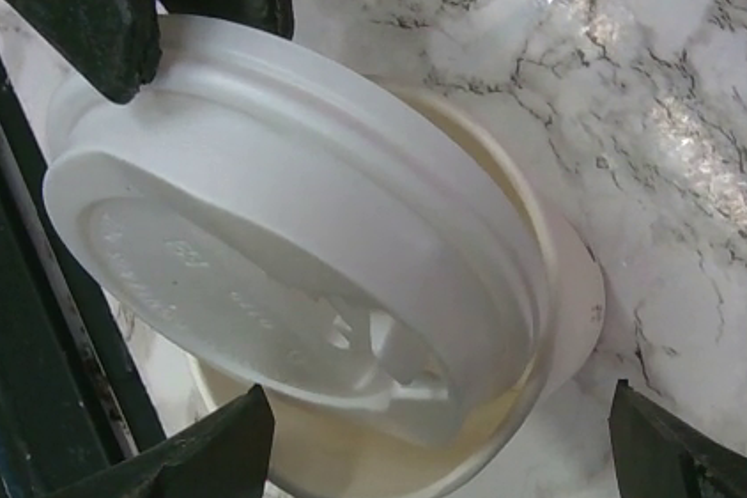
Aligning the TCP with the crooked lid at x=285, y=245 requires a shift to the left.
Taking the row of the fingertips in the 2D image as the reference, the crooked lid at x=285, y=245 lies above it.
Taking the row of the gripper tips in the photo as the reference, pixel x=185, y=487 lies below it.
